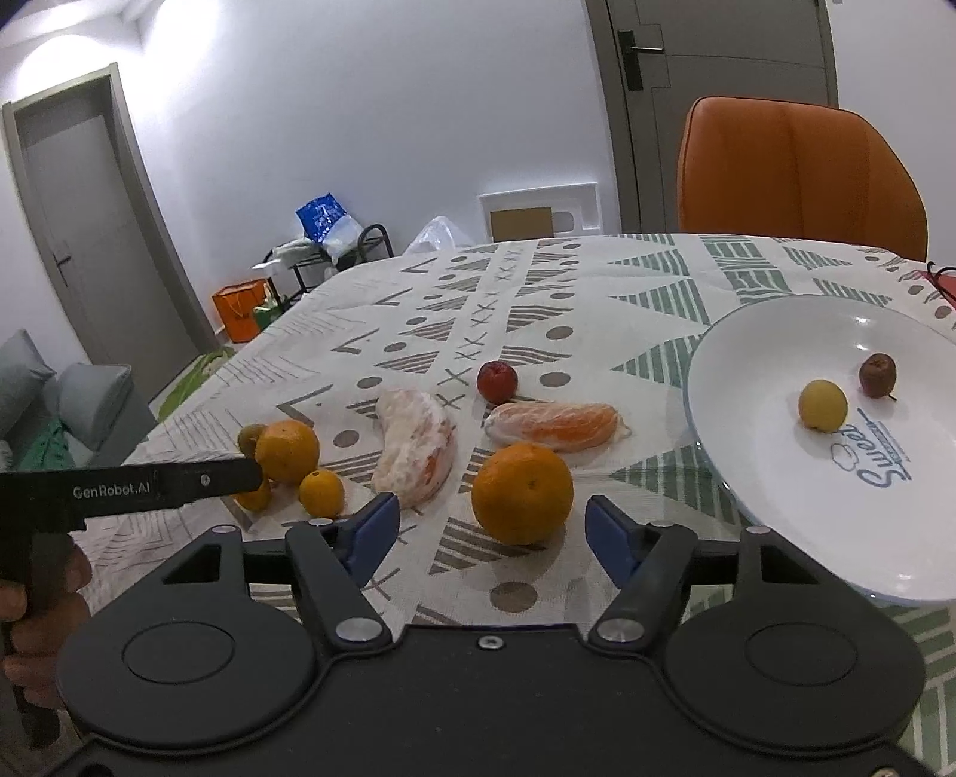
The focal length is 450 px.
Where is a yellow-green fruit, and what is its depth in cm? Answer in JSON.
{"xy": [824, 408], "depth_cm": 17.4}
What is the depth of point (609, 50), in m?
1.15
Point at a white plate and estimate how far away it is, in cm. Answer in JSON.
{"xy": [864, 497], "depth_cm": 14.6}
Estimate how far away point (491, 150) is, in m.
1.51
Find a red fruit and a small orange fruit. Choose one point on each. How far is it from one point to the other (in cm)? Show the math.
Red fruit: pixel (496, 376), depth ≈ 25.6 cm
Small orange fruit: pixel (523, 492), depth ≈ 16.9 cm
Offset across the image ≈ 4.9 cm
Depth offset = 25.6 - 16.9 = 8.7 cm
Total distance = √(offset across the image² + depth offset²) = √(4.9² + 8.7²) = 10.0 cm
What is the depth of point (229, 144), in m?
1.71
